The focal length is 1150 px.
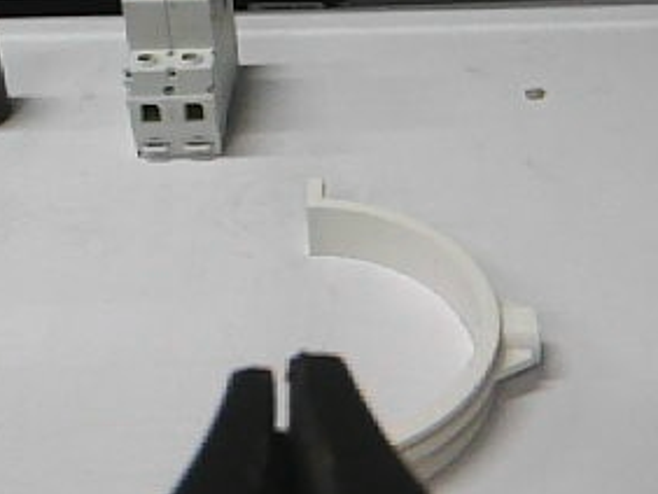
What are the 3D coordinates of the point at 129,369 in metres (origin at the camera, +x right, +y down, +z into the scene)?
(-0.063, 0.038, 0.365)

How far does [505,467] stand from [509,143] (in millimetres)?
169

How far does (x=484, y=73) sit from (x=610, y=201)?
0.105 metres

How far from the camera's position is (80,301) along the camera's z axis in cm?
39.2

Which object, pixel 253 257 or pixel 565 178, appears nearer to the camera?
pixel 253 257

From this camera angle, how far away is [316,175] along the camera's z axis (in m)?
0.448

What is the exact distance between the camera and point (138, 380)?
36.0 cm

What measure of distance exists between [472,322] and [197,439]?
9.4 centimetres

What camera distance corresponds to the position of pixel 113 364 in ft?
1.206

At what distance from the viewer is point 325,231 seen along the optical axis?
40.5 centimetres

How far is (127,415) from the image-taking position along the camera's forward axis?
0.349 m

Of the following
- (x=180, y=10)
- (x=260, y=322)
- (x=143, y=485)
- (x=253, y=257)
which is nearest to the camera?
(x=143, y=485)

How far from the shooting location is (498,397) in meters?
0.350

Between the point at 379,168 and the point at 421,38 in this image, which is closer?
the point at 379,168

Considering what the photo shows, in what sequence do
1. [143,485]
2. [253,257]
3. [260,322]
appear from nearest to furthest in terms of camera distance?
[143,485], [260,322], [253,257]

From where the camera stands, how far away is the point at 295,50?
533 millimetres

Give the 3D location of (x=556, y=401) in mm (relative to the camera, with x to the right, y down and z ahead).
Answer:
(67, 45, 348)

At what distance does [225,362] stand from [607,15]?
0.284m

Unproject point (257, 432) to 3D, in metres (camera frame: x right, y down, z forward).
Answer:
(-0.006, 0.015, 0.098)

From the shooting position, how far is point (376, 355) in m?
0.367

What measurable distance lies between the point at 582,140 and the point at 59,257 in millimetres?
208

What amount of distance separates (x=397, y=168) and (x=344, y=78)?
0.251 feet

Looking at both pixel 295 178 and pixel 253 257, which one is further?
pixel 295 178
